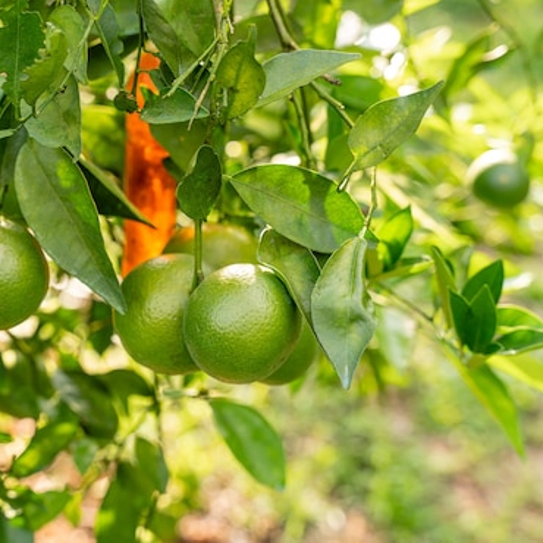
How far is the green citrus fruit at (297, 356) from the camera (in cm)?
62.6
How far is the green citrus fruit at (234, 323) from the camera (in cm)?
54.2
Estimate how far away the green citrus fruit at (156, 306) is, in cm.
58.2
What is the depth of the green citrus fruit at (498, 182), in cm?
99.4
